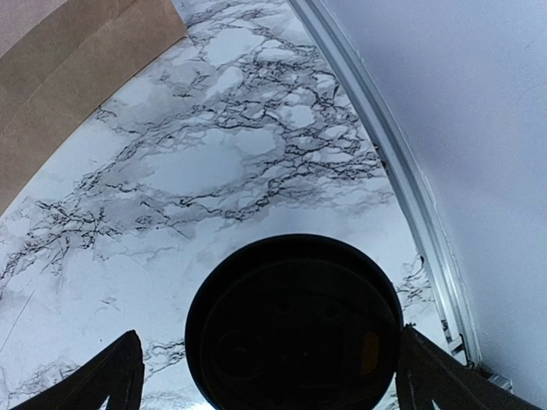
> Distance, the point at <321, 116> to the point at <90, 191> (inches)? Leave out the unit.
8.2
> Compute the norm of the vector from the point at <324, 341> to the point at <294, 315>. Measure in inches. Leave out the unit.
0.6
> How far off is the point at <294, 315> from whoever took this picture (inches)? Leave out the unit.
4.1
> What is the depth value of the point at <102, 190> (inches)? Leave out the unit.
8.7
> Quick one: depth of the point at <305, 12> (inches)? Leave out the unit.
10.5
